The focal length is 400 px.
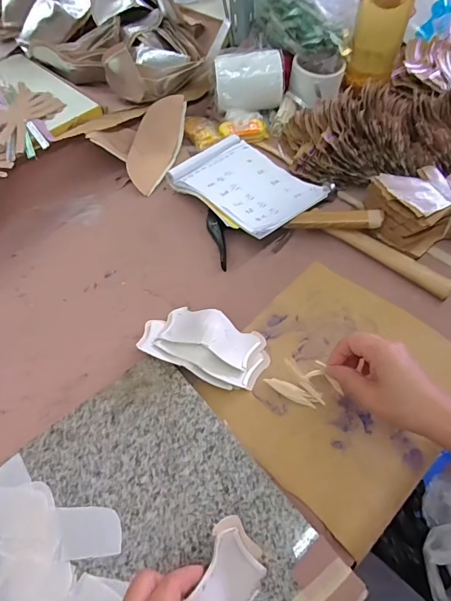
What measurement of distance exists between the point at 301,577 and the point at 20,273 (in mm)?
500

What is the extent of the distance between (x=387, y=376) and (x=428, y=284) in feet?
0.648

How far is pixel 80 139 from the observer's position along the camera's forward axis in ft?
1.979

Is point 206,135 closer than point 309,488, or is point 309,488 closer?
point 309,488

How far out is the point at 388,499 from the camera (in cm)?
38.2

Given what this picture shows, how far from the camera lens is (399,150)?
1.860ft

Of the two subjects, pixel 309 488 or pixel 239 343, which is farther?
pixel 239 343

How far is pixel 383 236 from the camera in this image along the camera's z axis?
54.1cm

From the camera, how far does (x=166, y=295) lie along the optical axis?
521mm

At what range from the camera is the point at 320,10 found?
646 millimetres

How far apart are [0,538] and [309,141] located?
2.037ft

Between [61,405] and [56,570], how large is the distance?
162 mm

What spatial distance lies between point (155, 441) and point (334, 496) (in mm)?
182

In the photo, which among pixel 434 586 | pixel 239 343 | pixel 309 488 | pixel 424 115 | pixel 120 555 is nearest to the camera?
pixel 120 555

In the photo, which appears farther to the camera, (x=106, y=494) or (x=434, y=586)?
(x=434, y=586)

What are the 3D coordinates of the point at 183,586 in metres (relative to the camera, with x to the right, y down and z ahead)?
(-0.030, 0.202, 0.280)

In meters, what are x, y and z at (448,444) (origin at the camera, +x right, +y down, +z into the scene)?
(0.191, 0.124, 0.340)

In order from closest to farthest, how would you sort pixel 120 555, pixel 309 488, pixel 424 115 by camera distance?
pixel 120 555
pixel 309 488
pixel 424 115

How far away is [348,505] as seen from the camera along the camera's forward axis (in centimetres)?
37.8

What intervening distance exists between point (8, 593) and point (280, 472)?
0.257 meters

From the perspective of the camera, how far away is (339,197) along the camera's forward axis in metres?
0.616

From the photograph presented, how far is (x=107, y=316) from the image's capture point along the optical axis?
1.680 ft

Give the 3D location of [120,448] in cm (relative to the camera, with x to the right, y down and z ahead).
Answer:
(-10.5, 14.8, 39.6)
